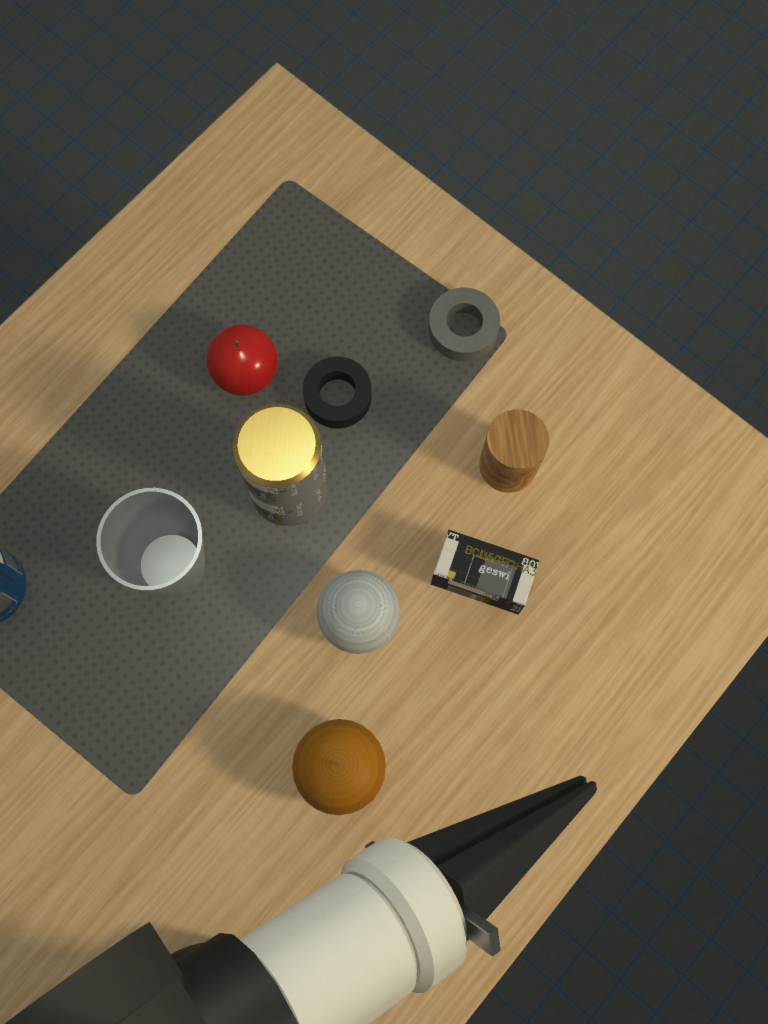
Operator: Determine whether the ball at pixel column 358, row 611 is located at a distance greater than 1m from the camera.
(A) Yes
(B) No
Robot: B
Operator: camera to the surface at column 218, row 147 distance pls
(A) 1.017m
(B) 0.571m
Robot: A
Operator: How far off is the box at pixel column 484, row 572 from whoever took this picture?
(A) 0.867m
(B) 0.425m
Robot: A
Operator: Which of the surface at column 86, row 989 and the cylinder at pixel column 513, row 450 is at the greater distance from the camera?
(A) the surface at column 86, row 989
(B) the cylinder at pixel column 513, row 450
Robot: B
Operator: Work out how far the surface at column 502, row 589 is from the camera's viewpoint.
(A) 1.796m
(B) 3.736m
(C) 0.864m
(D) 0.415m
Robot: C
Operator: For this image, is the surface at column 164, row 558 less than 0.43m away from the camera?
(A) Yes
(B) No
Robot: B
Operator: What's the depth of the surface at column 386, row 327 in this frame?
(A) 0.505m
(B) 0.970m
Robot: B
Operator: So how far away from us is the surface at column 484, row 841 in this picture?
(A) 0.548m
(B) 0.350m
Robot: A
